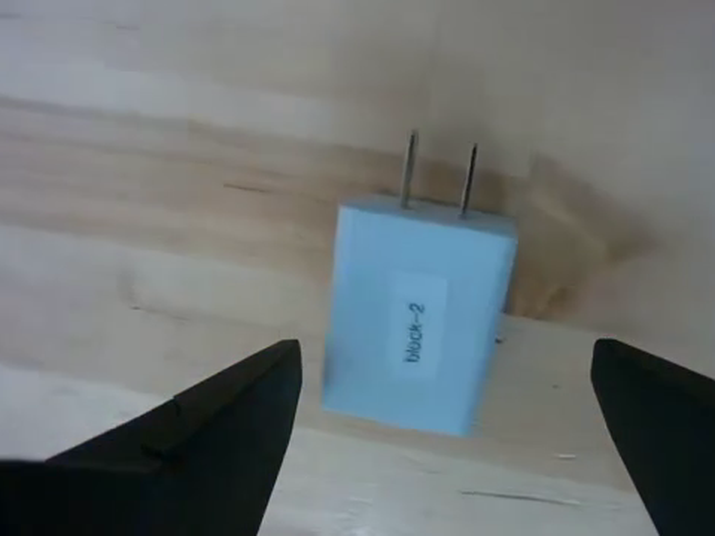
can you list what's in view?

a pale charger block with a label, a wooden surface and two black gripper fingers.

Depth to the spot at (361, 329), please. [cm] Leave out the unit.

9.6

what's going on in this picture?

a pale plug-in charger block with two metal prongs is lying on a wooden surface between the dark fingers of a gripper.

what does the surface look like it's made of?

light-coloured wood

